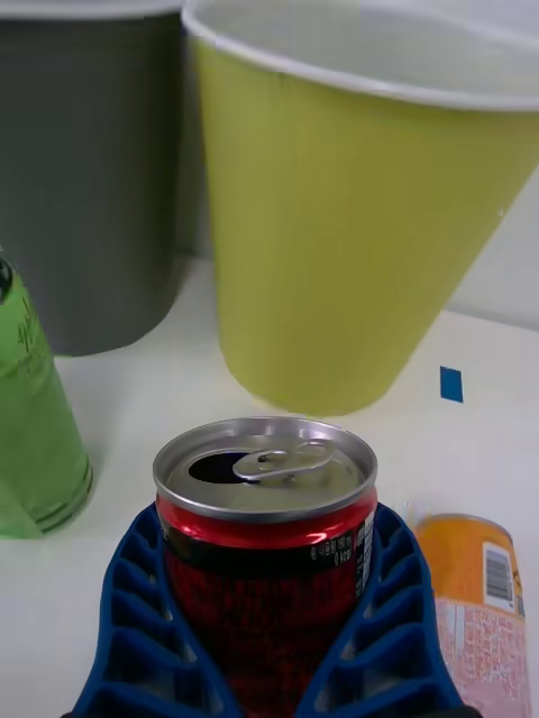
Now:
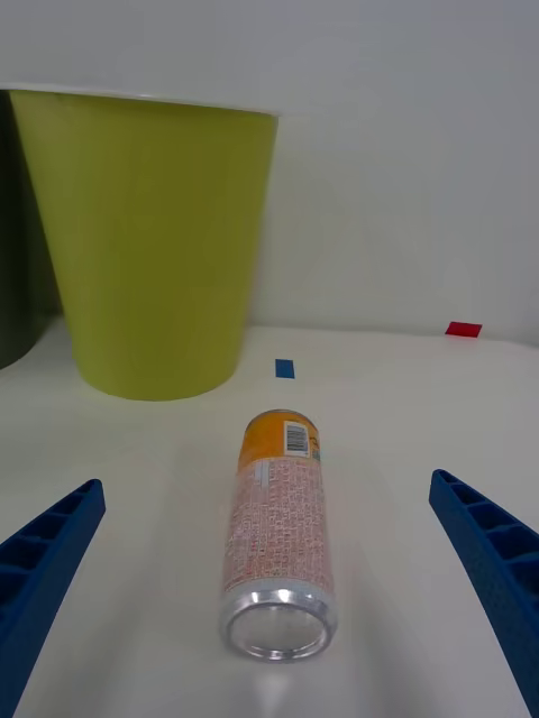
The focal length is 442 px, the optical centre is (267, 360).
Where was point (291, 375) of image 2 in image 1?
[459, 395]
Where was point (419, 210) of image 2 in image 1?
out of view
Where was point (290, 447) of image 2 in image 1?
[490, 589]
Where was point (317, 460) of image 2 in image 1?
[522, 616]
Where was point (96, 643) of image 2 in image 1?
out of view
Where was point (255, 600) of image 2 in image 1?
out of view
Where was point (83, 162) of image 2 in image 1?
[296, 167]
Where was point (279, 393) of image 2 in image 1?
[444, 424]
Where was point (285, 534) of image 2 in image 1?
out of view
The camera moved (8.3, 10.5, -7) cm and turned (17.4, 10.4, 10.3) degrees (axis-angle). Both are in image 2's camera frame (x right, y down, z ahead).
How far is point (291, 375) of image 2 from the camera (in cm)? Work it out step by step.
Match in image 1: (459, 395)
Lens distortion: small
Without the rotation = (459, 395) rotated by (-17.4, -10.4, -10.3) degrees = (393, 502)
Parallax in y = 502 - 375 = 127 px
Pixels from centre = 502 - 360 = 142 px
Depth = (focal length · move down - pixels from centre · move ahead) / parallax = (442 · 10.5 - 142 · (-7)) / 127 = (4641 - (-994)) / 127 = 5635 / 127 = 44.4 cm
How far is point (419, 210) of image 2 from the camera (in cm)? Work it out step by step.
Match in image 1: out of view, so can't triangulate
Estimated depth ≈ 48.7 cm
